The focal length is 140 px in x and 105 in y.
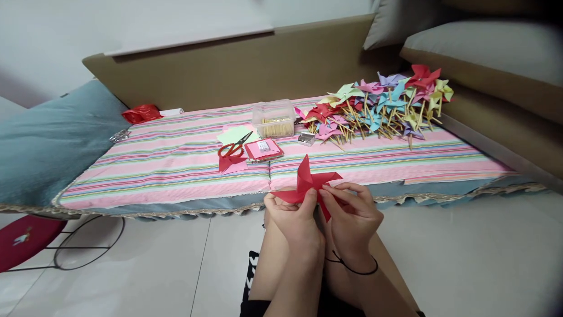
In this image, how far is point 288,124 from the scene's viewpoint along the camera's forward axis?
0.654m

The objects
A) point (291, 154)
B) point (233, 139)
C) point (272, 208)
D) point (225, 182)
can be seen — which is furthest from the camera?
point (233, 139)

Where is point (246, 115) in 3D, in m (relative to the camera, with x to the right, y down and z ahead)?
(-0.179, -0.289, 0.732)

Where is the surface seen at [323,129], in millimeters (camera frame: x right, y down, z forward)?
(159, -149, 569)

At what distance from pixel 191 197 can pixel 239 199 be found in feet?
0.534

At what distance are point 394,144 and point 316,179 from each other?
49.0cm

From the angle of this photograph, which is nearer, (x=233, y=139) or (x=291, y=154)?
(x=291, y=154)

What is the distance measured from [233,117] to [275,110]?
0.230m

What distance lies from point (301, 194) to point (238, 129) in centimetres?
54.7

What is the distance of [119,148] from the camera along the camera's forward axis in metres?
0.672

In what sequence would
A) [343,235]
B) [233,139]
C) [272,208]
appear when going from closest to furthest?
[343,235] < [272,208] < [233,139]

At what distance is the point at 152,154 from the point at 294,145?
0.626m

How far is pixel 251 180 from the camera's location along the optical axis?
1.521ft

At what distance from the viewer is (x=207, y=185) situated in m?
0.465

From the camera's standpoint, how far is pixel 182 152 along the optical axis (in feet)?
1.947

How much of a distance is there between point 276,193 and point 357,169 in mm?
352

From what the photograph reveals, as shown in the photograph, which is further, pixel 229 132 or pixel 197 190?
pixel 229 132

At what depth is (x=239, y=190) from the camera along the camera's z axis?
1.569 feet

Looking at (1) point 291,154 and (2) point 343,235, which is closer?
(2) point 343,235

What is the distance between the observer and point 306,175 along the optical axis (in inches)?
8.59

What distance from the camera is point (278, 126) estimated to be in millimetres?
652

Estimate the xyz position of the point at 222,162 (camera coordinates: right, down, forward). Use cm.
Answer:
(-20.8, 2.1, 50.4)

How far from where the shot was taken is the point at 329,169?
0.485m
